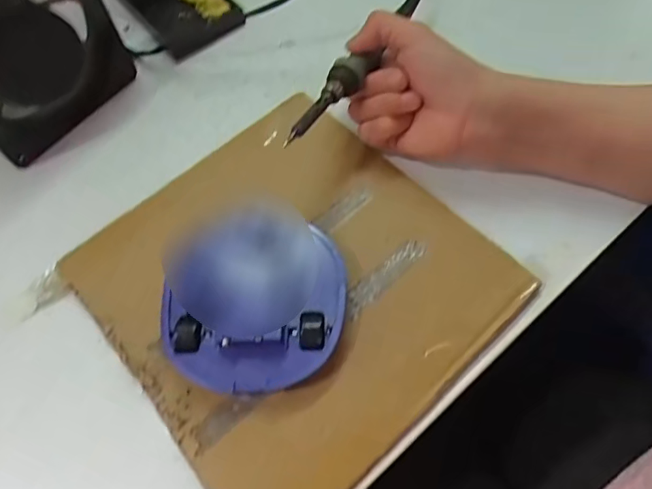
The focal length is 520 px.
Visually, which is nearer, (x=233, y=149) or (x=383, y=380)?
(x=383, y=380)

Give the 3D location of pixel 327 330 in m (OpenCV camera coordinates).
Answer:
(0.001, 0.049, 0.298)

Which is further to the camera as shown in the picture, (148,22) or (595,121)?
(148,22)

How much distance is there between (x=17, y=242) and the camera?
1.187 feet

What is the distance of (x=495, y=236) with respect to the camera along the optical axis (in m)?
0.342

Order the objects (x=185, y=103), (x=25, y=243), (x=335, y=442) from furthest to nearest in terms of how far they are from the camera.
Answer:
(x=185, y=103) → (x=25, y=243) → (x=335, y=442)

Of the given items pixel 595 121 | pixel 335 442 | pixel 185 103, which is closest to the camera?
pixel 335 442

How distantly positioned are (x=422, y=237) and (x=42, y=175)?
0.283 meters

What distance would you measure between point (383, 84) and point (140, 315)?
21.5cm

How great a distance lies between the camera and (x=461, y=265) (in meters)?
0.327

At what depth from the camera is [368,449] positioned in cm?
28.2

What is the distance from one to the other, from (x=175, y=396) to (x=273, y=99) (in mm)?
233

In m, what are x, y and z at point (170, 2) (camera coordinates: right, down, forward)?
(-0.137, -0.214, 0.458)

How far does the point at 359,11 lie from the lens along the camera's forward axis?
435mm

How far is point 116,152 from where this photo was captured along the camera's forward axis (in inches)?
15.74

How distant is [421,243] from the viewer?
33.4 centimetres

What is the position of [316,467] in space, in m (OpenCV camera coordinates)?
(-0.005, 0.119, 0.279)

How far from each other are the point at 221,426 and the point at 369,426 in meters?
0.081

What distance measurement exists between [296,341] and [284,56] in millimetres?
249

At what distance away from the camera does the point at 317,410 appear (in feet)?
0.950

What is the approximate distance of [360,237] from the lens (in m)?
0.339

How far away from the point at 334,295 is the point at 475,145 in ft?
0.441
